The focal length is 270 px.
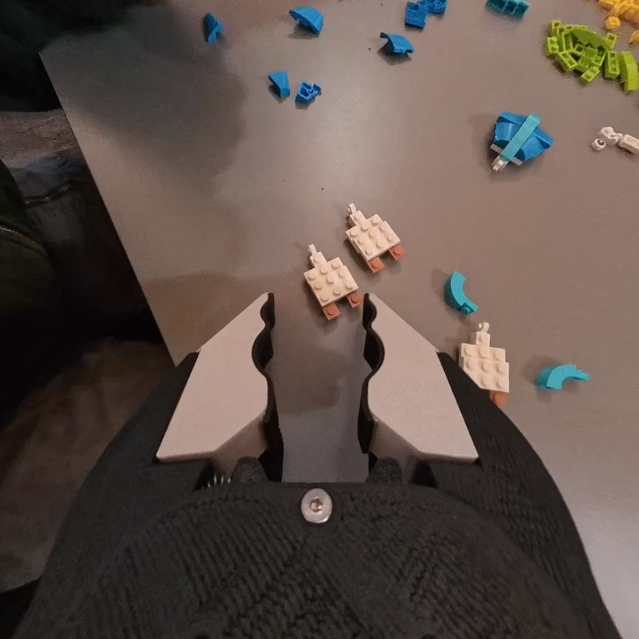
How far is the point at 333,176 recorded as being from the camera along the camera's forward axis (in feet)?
0.604

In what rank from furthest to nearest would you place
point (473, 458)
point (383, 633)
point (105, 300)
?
point (105, 300) → point (473, 458) → point (383, 633)

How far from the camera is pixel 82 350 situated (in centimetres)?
26.3

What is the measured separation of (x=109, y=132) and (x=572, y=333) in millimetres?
330

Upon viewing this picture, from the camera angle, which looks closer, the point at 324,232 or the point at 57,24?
the point at 324,232

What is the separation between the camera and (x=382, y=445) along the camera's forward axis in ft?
0.234

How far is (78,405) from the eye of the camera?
22.1 cm

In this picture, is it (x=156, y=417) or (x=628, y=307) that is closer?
(x=156, y=417)

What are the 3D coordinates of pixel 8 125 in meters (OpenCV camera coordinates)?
(-1.169, -0.728, 1.007)

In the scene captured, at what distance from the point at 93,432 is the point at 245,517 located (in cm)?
23.6

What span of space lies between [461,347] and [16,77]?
396 mm

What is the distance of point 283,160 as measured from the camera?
185 millimetres

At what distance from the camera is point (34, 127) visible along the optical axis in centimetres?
101.0

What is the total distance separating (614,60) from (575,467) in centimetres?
31.1

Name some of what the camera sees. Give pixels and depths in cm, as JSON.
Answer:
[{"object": "teal bar", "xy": [520, 140], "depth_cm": 17.9}, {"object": "grey table", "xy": [207, 172], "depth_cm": 18.0}]

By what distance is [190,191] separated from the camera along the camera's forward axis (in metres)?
0.176

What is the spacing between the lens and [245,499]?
0.167 feet

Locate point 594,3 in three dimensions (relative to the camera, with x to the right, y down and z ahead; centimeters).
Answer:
(24.2, -27.8, 23.6)
